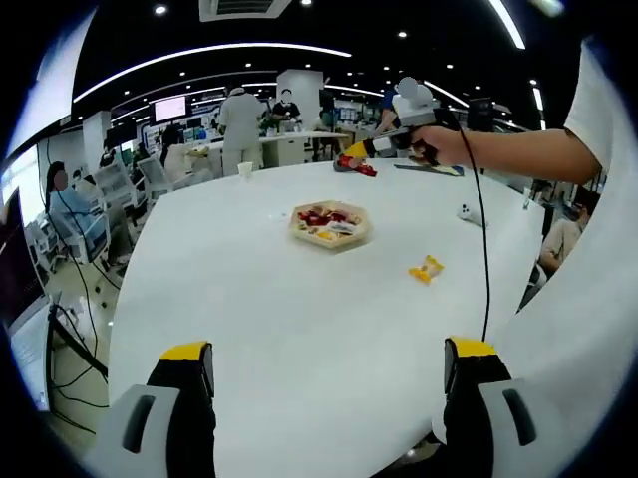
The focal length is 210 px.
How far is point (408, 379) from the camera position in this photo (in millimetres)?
224

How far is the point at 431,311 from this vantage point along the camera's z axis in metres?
0.32

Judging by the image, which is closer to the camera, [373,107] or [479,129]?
[479,129]

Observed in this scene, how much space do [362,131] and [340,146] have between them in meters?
1.39

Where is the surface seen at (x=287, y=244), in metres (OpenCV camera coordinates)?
(-0.086, -0.001, 0.482)

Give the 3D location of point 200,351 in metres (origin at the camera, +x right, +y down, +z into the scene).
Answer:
(-0.061, 0.053, 0.082)

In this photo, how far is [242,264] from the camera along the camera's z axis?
417 millimetres

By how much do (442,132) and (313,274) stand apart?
0.35m

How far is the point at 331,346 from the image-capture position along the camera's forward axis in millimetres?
275

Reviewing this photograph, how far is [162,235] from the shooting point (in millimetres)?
510

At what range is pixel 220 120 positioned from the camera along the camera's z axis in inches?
65.17

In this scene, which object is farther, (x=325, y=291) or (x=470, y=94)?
(x=470, y=94)

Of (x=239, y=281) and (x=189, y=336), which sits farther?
(x=239, y=281)

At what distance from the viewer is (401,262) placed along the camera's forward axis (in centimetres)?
43.4

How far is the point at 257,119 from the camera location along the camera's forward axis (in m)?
1.86

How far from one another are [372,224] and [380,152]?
25.1 centimetres

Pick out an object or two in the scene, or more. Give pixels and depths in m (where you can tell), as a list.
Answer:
- white round table [299, 319]: 0.314 m
- paper cup [245, 169]: 0.873 m
- red wrapped snack [359, 167]: 0.397 m
- yellow wrapped snack [426, 268]: 0.391 m
- hexagonal wooden container [329, 224]: 0.522 m
- black cable [485, 255]

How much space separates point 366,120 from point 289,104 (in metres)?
2.38
